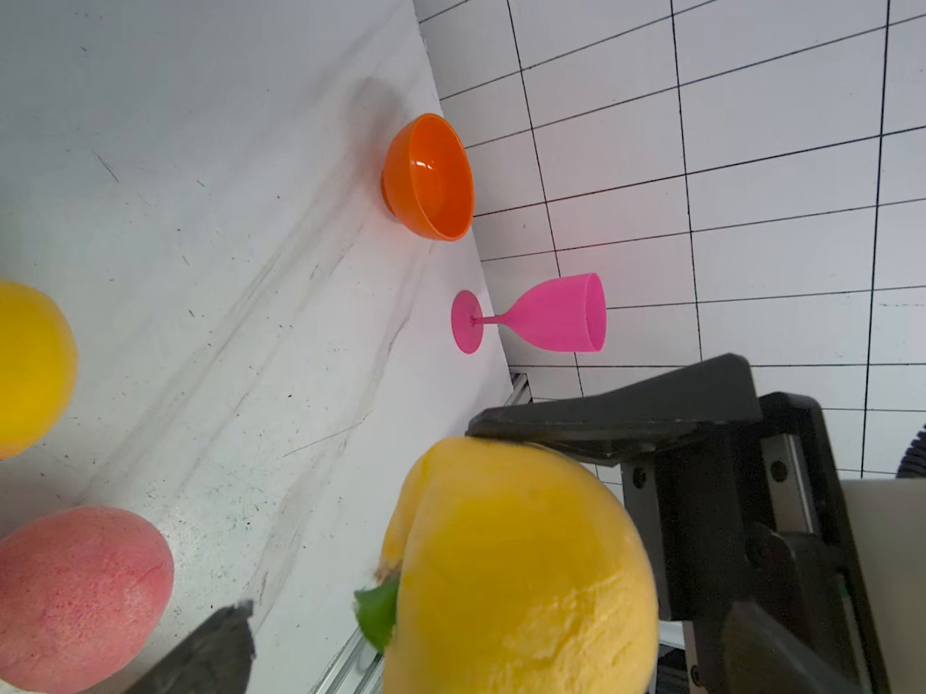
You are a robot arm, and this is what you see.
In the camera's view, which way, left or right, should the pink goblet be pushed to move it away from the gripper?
right
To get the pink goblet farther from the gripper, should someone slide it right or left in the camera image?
right
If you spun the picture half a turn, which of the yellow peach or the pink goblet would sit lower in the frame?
the pink goblet
